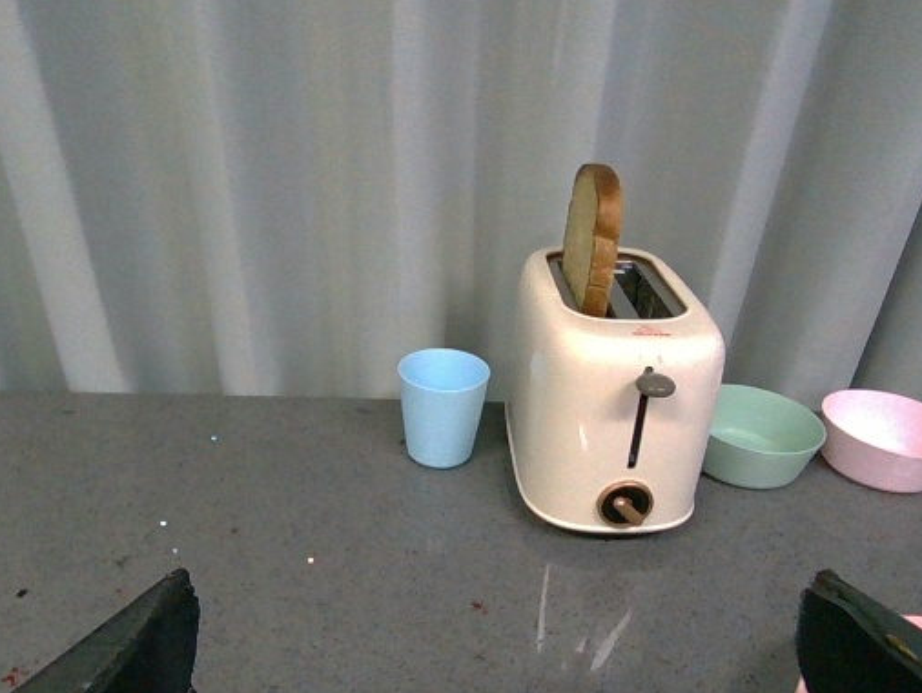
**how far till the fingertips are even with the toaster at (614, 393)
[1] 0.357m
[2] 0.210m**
[1]

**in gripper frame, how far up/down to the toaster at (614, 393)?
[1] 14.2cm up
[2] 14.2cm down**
[2]

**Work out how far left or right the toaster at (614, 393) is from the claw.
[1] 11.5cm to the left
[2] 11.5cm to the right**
[2]

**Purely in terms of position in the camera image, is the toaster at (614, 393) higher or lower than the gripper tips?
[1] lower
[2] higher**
[2]

